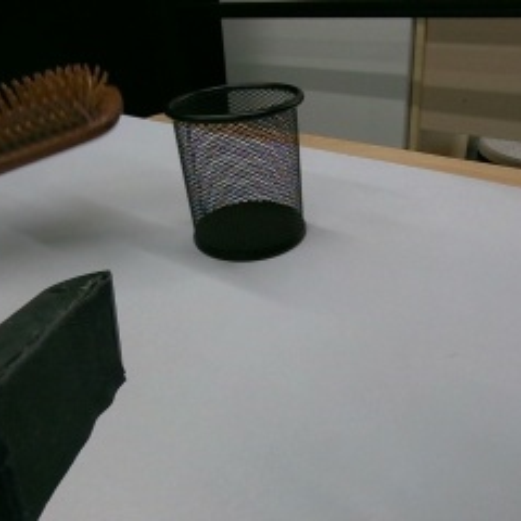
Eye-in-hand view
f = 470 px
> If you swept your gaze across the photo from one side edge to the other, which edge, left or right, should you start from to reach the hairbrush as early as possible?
left
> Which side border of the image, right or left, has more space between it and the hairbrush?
right
